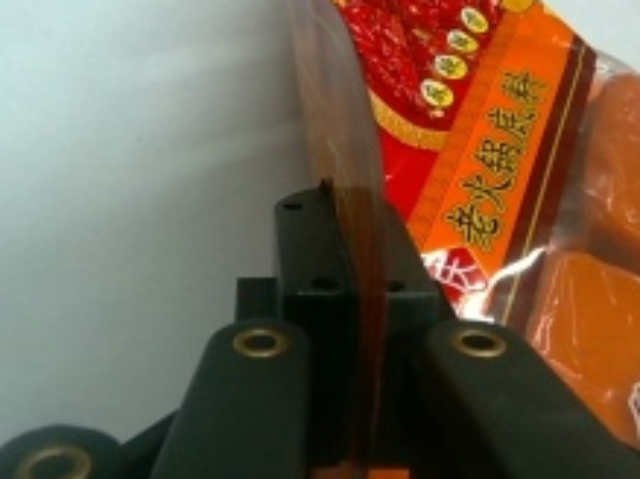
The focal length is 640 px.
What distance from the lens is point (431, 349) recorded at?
2.97 inches

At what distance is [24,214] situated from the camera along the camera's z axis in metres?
0.110

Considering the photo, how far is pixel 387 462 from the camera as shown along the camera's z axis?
0.084 metres

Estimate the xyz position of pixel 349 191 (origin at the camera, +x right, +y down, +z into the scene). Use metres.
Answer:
(0.004, -0.007, 0.101)

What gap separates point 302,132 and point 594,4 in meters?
0.140

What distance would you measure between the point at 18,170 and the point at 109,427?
0.051 metres

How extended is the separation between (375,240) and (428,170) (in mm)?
56

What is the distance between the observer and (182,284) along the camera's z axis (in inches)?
4.48

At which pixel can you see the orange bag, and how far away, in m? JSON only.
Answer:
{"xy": [606, 214], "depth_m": 0.140}

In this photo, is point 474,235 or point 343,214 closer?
point 343,214

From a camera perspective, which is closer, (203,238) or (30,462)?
(30,462)

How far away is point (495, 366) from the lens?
0.072 m

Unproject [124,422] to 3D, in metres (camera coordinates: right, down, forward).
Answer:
(-0.031, 0.029, 0.098)

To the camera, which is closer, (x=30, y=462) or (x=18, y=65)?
(x=30, y=462)

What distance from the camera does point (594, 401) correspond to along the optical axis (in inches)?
4.34

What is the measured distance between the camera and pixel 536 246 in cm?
13.0

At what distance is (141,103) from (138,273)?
0.132 feet

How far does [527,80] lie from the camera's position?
0.162m
